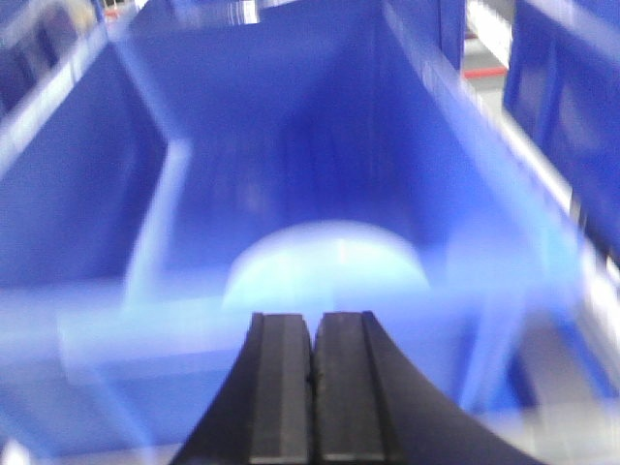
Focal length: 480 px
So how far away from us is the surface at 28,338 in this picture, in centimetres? Approx. 22.4cm.
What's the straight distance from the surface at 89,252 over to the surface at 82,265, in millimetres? Approx. 19mm.
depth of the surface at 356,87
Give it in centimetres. Approx. 62.5cm.
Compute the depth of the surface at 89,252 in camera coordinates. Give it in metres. Approx. 0.451m.
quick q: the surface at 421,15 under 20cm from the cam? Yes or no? No.
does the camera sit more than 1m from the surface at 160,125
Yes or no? No.
